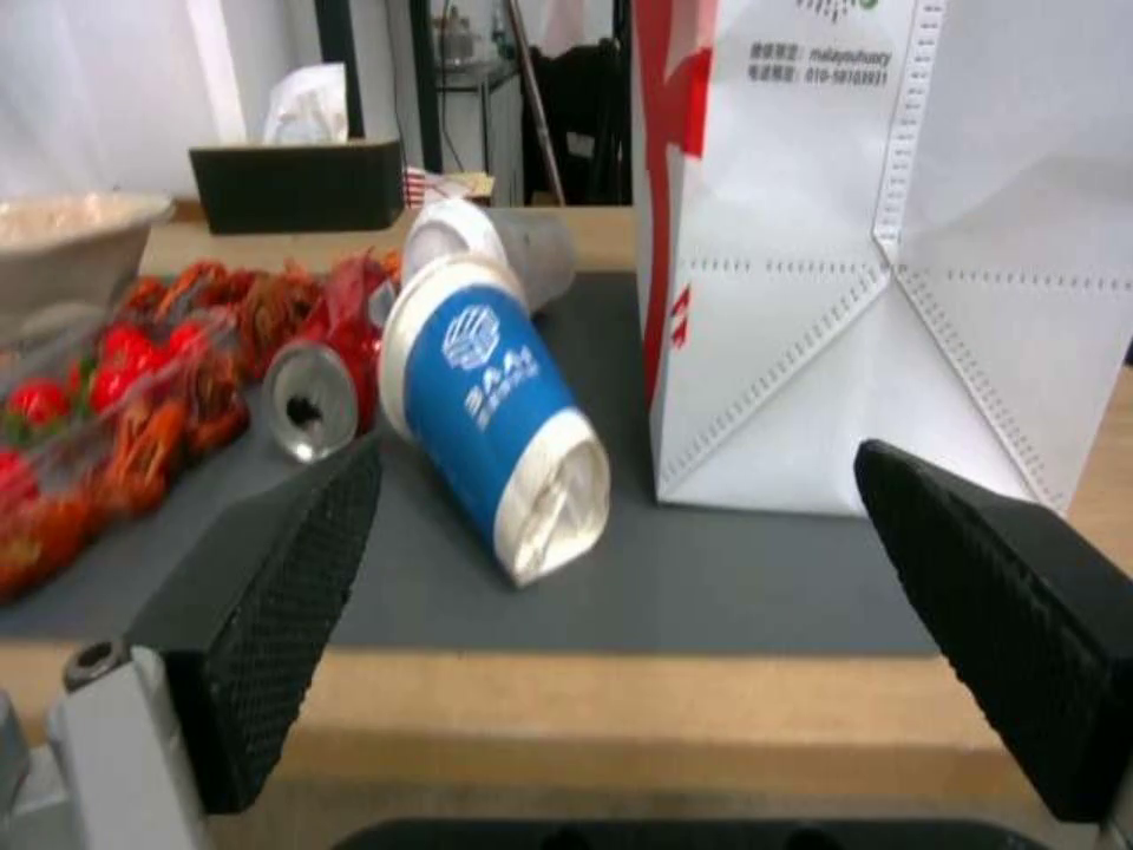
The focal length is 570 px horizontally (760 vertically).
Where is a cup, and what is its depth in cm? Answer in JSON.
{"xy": [473, 391], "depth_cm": 25.9}
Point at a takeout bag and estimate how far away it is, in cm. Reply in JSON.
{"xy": [883, 187], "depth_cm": 23.1}
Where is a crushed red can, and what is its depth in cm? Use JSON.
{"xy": [320, 385], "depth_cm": 33.1}
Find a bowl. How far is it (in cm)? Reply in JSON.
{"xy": [72, 249], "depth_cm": 44.6}
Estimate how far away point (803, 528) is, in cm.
27.9
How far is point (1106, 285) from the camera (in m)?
0.232
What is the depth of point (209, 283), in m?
0.483
